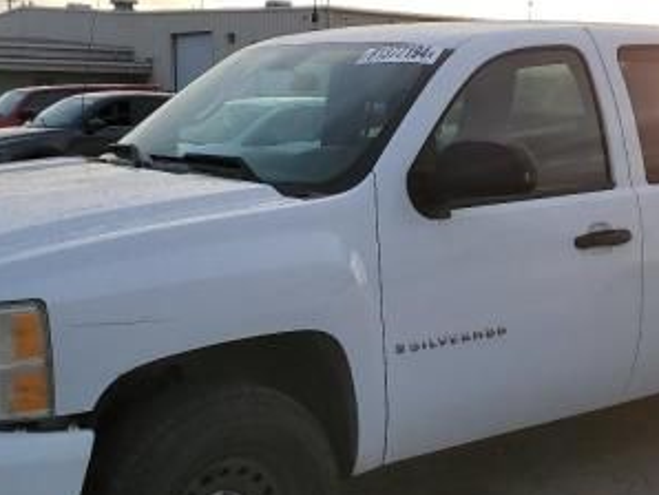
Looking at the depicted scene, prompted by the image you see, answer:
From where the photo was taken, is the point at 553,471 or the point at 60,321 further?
the point at 553,471

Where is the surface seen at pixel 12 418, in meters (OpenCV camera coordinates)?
(-0.82, 0.44, 2.95)

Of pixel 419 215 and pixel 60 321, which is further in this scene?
pixel 419 215

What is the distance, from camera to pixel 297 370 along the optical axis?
366cm

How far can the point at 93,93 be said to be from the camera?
15902mm

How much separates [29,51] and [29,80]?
1.05 m

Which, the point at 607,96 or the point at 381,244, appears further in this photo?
the point at 607,96

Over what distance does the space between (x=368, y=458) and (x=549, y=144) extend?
54.3 inches

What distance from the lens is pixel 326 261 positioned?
346 cm

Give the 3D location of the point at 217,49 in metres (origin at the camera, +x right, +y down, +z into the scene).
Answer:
(-3.93, -6.94, 41.24)

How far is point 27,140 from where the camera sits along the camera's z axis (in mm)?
12731

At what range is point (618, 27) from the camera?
462 cm

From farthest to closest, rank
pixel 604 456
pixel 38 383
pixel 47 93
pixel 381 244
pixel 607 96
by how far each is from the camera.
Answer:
pixel 47 93 → pixel 604 456 → pixel 607 96 → pixel 381 244 → pixel 38 383

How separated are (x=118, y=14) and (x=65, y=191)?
43.5 metres

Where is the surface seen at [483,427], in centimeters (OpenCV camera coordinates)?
(54, 64, 398)

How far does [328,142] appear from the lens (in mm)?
3902

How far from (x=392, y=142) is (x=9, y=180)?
1.40m

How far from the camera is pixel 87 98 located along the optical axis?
47.7ft

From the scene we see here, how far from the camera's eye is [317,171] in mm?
3759

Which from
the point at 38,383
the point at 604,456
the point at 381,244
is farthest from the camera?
the point at 604,456

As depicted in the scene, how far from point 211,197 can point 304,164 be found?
17.0 inches

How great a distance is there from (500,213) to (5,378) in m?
1.80

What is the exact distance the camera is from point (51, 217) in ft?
10.9
